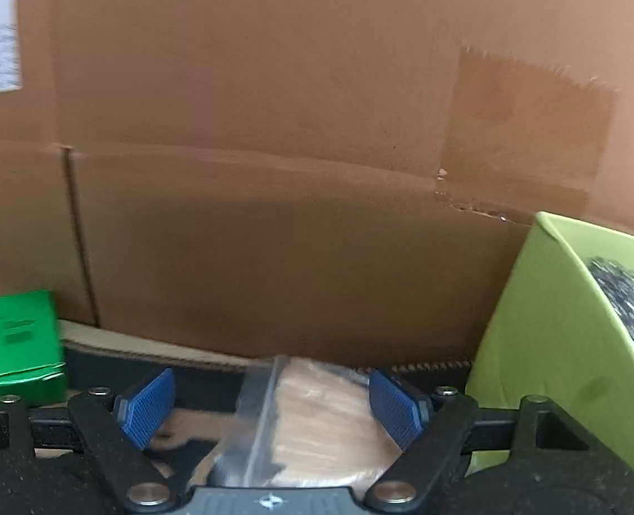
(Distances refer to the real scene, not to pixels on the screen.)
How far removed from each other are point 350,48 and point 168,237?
0.128m

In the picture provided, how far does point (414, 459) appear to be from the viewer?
6.7 cm

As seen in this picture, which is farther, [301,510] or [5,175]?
[5,175]

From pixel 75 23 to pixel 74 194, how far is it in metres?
0.091

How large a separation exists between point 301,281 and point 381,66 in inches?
4.46

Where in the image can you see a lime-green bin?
[555,368]

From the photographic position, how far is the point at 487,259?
0.675ft

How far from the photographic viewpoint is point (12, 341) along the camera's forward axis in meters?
0.151

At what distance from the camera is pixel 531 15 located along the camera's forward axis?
0.470ft

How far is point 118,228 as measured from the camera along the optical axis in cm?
20.2

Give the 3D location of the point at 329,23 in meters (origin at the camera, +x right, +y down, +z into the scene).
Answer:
(0.007, -0.095, 0.151)

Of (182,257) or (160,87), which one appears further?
(182,257)

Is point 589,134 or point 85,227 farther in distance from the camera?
point 85,227

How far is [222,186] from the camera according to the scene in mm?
190

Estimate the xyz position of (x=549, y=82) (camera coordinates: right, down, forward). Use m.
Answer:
(0.109, -0.080, 0.158)

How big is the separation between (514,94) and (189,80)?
144 mm

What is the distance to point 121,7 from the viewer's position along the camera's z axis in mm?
144

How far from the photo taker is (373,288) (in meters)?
0.217
